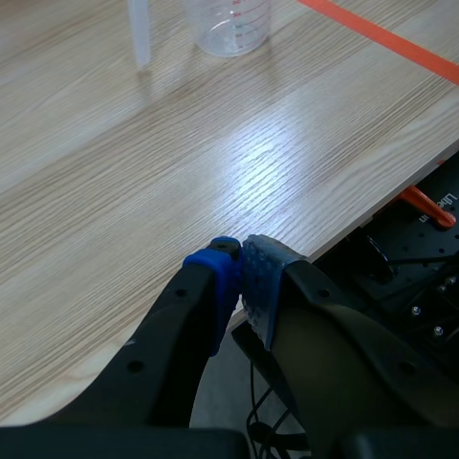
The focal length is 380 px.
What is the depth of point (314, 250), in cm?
25.1
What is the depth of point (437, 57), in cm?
32.2
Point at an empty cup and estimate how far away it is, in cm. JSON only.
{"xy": [232, 21], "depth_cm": 32.1}
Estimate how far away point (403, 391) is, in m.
0.060
